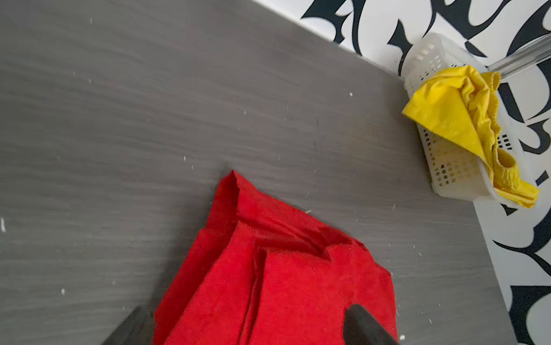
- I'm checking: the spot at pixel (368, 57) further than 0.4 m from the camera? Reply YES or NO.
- YES
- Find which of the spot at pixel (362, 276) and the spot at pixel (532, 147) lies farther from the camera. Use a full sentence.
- Between the spot at pixel (362, 276) and the spot at pixel (532, 147), the greater distance from the camera belongs to the spot at pixel (532, 147).
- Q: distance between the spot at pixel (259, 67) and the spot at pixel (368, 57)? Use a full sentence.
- The real-world distance between the spot at pixel (259, 67) and the spot at pixel (368, 57) is approximately 0.365 m.
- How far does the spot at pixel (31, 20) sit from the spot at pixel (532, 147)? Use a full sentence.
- The vector from the spot at pixel (532, 147) to the spot at pixel (31, 20) has a length of 0.951 m.
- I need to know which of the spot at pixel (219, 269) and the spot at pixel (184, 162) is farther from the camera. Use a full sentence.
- Of the spot at pixel (219, 269) and the spot at pixel (184, 162), the more remote from the camera is the spot at pixel (184, 162).
